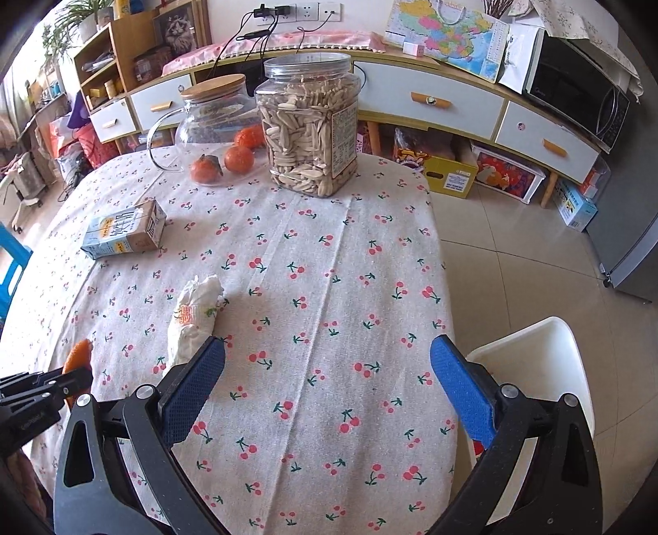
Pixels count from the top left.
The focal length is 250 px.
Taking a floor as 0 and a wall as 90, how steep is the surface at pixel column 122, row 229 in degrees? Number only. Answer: 6
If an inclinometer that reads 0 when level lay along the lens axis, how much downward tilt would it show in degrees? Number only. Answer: 56
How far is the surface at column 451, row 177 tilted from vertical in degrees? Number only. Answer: 5
